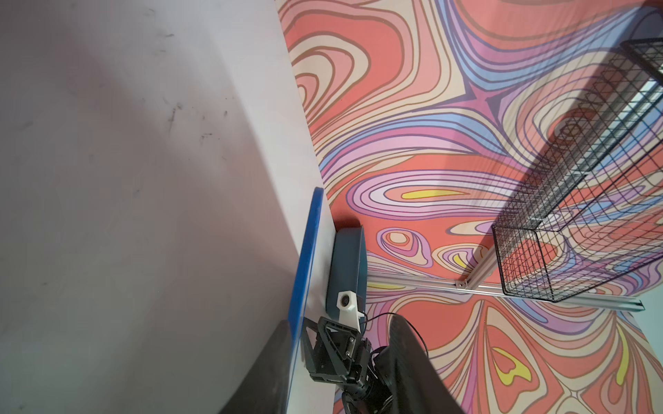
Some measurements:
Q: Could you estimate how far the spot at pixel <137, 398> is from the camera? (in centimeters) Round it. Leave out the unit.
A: 13
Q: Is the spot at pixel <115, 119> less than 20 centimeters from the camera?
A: Yep
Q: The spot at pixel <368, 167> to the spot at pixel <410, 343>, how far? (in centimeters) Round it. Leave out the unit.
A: 45
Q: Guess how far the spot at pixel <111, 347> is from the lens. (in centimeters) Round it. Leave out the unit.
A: 11
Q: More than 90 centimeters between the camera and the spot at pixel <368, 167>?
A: Nope
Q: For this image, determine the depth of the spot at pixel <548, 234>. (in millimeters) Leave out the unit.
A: 585
